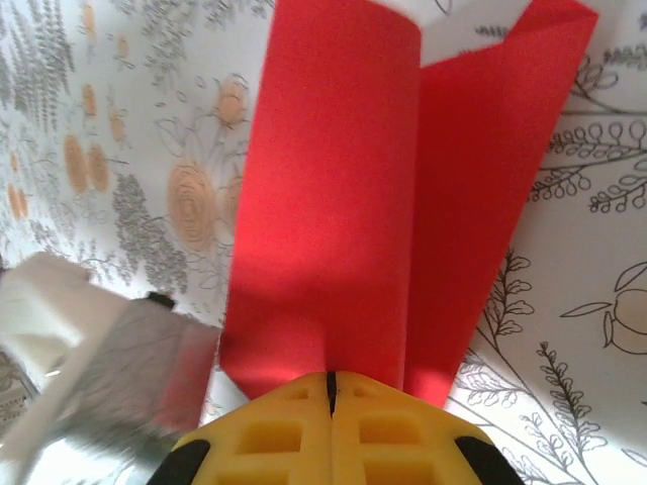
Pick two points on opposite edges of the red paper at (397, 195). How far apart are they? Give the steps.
True span ≈ 5.9 cm
Opposite edges: (246, 169), (517, 217)
Span in the image = √((517 - 246)² + (217 - 169)²) = 275 px
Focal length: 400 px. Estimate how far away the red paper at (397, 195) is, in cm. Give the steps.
Depth = focal length × true span / span in the image = 400 × 5.9 / 275 = 8.6 cm
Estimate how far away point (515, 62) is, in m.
0.08
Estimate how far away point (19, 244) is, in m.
0.44
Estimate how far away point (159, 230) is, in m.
0.20
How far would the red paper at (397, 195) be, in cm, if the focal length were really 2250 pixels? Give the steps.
Depth = focal length × true span / span in the image = 2250 × 5.9 / 275 = 48.3 cm
